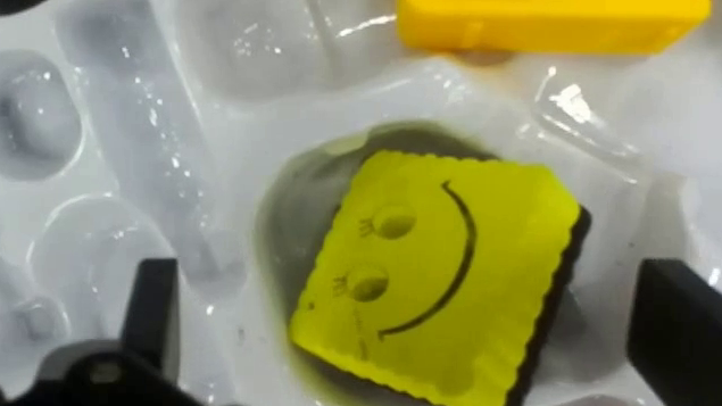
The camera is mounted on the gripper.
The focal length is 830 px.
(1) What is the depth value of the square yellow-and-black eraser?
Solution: 6.7 inches
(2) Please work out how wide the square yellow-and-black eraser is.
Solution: 1.9 inches
